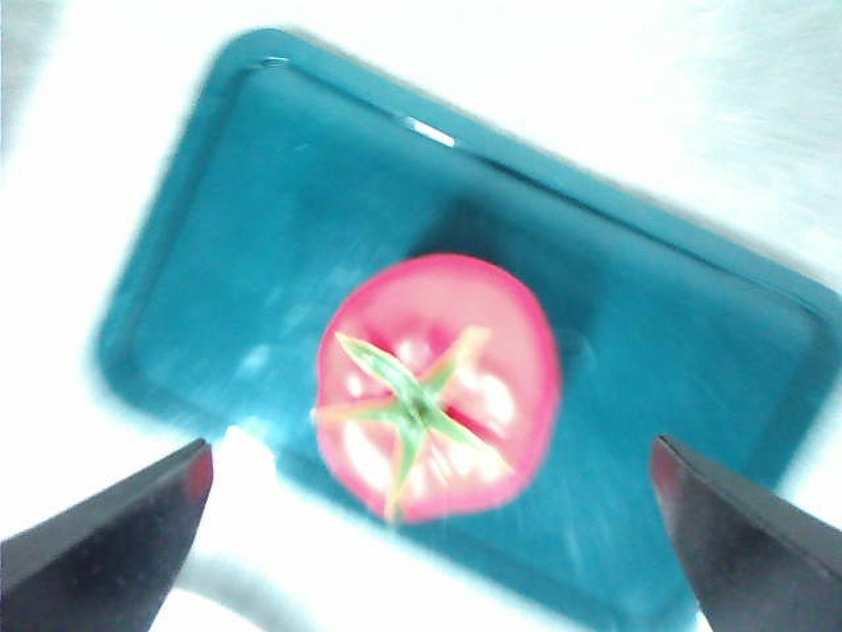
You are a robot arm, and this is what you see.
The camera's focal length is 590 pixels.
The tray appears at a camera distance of 23.4 centimetres.
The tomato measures 7.8 centimetres across.
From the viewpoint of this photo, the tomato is 16.9 centimetres away.
